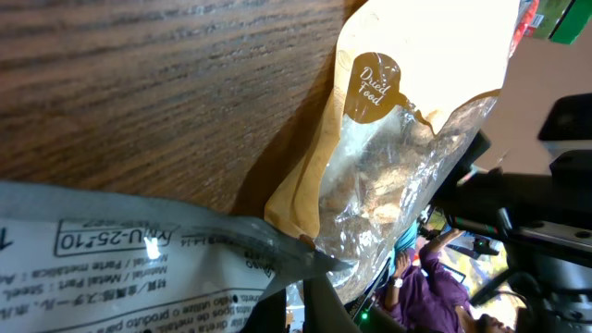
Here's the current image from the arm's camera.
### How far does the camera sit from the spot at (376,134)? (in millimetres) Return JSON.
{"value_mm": 113}

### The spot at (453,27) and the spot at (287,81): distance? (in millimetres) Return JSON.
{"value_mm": 80}

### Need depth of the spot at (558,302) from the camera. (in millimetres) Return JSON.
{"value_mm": 185}

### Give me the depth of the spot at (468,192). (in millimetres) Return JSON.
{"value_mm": 202}

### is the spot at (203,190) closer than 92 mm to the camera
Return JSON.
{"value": true}

